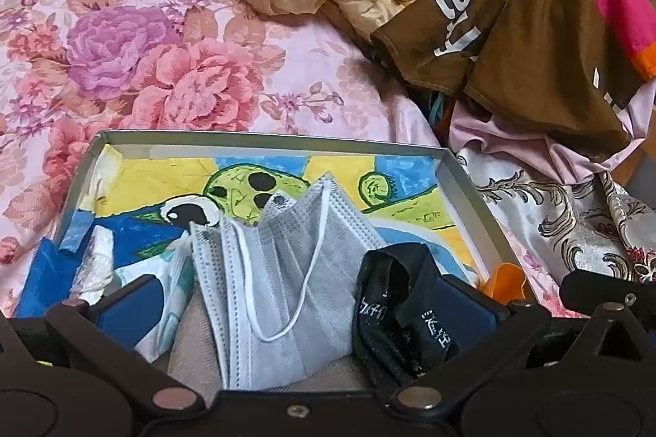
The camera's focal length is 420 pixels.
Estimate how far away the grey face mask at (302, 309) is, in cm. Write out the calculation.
Actual size ~ 9.0 cm
Edge pixels: (265, 209), (323, 366)
Size in the image = sqrt((323 - 265)**2 + (366 - 209)**2) = 167 px
Distance from the camera = focal length * actual size / size in the image = 420 * 9.0 / 167 = 22.6 cm
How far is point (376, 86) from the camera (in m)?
0.519
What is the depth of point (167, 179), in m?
0.371
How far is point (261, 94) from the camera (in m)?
0.457
